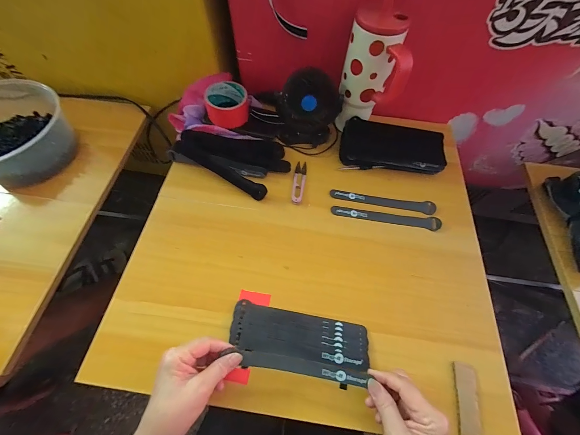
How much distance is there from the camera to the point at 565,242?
481mm

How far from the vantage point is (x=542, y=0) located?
0.367 metres

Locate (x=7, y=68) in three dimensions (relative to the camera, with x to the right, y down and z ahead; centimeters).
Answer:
(-74.8, -39.5, 65.3)

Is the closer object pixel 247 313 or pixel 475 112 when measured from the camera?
pixel 247 313

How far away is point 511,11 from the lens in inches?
15.29

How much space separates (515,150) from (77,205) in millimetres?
1078

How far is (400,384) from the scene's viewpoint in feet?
0.948

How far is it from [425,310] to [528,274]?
0.954 meters

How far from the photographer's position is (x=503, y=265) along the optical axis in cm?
107.0

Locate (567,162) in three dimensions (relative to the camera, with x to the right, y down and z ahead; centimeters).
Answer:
(68.0, -13.4, 60.3)

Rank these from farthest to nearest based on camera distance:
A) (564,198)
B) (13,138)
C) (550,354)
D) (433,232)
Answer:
(550,354), (13,138), (564,198), (433,232)

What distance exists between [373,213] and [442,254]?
0.442ft

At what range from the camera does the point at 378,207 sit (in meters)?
0.475

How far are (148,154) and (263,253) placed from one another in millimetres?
592

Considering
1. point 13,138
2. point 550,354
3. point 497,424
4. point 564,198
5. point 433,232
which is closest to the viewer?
point 497,424

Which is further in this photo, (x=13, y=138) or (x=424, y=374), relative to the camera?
(x=13, y=138)

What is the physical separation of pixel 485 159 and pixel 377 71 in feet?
1.481

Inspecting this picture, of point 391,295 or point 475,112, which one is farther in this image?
point 475,112

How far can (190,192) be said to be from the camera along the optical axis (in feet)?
1.488

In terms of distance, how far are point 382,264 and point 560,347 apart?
0.992 m

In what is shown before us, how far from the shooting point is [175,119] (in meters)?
0.589

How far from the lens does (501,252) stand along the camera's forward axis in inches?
42.07

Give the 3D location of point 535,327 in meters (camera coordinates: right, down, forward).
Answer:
(0.867, 0.389, 0.870)
